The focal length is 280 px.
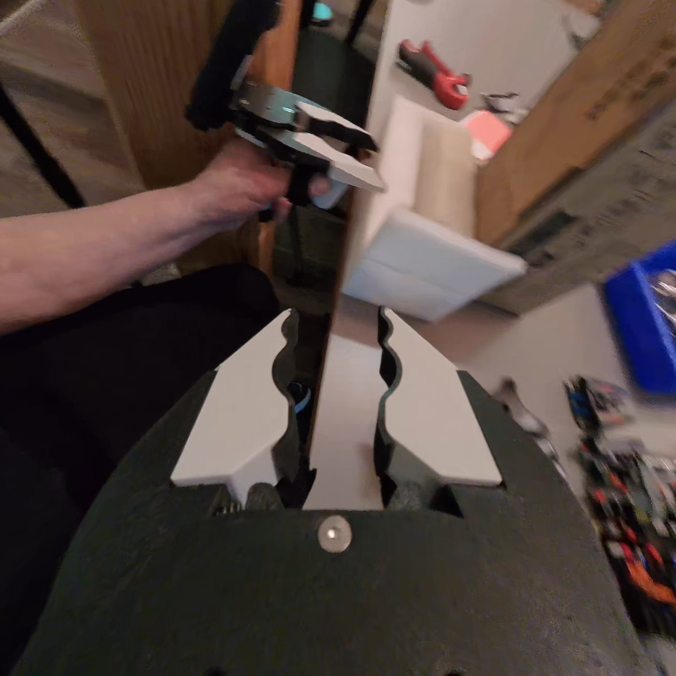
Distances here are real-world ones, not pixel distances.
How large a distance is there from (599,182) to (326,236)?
1.191 metres

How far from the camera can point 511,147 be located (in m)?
0.300

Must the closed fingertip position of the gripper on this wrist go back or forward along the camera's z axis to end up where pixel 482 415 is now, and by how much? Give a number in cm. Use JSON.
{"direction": "back", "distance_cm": 7.5}

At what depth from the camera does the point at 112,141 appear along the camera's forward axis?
119.3 centimetres

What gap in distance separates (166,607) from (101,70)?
1.480 ft

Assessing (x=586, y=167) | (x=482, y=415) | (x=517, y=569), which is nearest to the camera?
(x=517, y=569)

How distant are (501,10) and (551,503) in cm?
129.6

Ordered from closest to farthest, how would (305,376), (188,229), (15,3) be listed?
(188,229)
(305,376)
(15,3)

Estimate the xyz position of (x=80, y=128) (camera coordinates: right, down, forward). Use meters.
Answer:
(-1.066, -0.865, 1.173)

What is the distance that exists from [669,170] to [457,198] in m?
0.169

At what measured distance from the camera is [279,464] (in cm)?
7.1

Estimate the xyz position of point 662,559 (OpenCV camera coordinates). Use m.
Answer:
(0.312, 0.214, 0.273)

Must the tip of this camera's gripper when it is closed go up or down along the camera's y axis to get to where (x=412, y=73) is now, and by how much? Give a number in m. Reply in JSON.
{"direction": "up", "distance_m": 0.494}

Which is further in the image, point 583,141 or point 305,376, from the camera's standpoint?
point 305,376

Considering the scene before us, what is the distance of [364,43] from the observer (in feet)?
6.021

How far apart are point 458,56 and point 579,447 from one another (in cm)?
81.2

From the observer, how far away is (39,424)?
267 millimetres

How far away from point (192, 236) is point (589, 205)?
36.7 centimetres

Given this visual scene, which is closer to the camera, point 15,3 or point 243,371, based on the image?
point 243,371

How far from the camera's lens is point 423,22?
644mm

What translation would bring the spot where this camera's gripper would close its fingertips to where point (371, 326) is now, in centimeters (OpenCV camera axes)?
(3.8, 0.2, 16.9)

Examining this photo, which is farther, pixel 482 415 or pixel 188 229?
pixel 188 229

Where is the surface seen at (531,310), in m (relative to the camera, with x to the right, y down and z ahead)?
(0.253, -0.036, 0.370)

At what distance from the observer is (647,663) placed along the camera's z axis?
233 mm

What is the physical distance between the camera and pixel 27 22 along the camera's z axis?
1.282m

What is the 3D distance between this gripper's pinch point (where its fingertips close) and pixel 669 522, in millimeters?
411

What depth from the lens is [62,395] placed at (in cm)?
29.8
